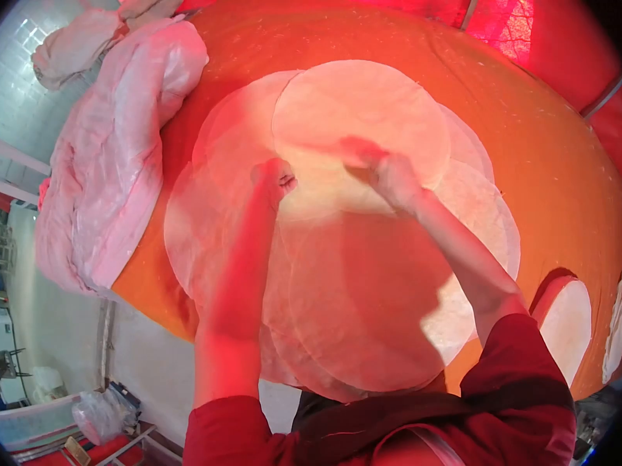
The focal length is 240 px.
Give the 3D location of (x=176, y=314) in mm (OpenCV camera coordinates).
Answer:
(-261, 160, 396)

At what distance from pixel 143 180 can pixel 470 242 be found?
1.957 feet

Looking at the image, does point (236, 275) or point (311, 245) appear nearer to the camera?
point (236, 275)

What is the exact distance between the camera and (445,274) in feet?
1.271

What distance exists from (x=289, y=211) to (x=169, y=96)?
16.40 inches

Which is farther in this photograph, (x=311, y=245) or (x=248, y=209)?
(x=311, y=245)

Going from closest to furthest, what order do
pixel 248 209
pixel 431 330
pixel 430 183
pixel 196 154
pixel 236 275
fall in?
1. pixel 236 275
2. pixel 248 209
3. pixel 431 330
4. pixel 430 183
5. pixel 196 154

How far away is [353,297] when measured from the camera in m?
0.393

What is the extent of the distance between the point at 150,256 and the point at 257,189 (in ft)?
1.000

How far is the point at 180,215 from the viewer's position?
1.436 feet

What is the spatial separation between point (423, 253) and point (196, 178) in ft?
1.539

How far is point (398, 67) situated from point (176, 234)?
2.134 feet

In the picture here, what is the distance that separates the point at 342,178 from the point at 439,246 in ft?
0.696

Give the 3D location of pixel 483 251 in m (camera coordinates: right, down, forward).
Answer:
(0.237, 0.025, 0.265)

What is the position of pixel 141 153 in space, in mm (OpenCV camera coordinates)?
(-352, -168, 385)

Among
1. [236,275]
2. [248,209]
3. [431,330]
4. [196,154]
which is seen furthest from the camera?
[196,154]

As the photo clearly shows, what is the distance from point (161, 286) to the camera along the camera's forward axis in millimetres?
406

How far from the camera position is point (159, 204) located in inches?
17.53

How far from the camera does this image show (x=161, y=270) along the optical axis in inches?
16.30

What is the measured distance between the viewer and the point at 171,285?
1.339ft

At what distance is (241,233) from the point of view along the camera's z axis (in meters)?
0.287

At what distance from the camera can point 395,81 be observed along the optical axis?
46.0cm

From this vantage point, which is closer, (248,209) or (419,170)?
(248,209)
